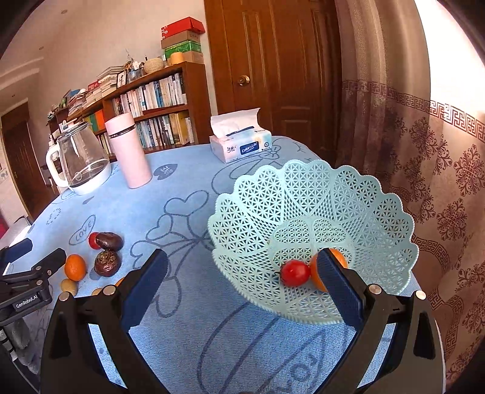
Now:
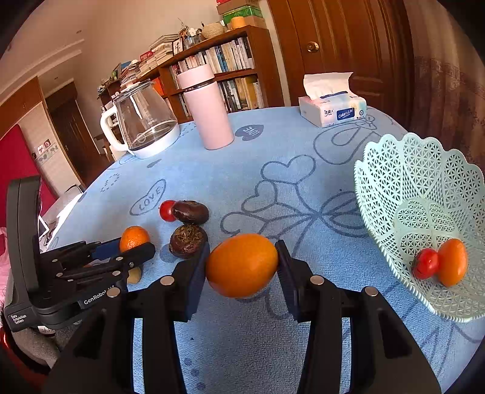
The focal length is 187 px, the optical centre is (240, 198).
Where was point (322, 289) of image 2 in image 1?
on the gripper
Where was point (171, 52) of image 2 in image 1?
[115, 85]
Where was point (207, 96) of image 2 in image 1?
[128, 142]
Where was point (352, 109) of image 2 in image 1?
[256, 143]
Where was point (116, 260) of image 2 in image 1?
moved
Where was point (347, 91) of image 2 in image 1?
[254, 126]
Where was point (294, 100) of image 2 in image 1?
hidden
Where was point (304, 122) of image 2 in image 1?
[212, 159]
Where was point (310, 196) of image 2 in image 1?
[197, 225]
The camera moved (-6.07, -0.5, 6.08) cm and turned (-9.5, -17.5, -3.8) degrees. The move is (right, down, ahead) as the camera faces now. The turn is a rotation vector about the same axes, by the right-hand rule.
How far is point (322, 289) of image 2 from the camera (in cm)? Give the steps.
Match in image 1: it moves with the camera, so can't triangulate
Estimated depth: about 6.8 cm
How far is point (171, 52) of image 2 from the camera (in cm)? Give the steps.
Match in image 1: (115, 85)
Lens distortion: too large to triangulate
Estimated depth: about 98.4 cm
